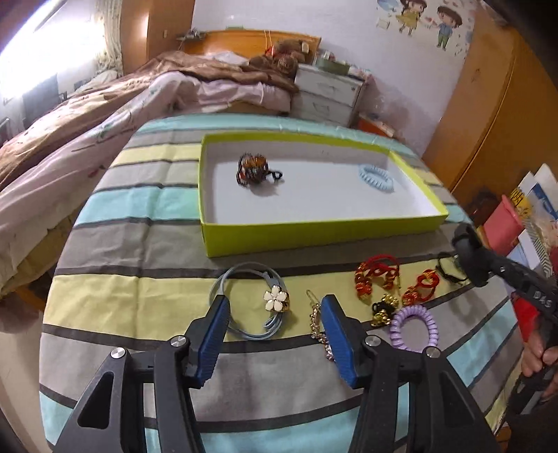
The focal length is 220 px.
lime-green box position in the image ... (314,232)
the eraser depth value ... not in the image
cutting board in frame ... no
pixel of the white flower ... (276,300)
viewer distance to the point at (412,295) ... 150 mm
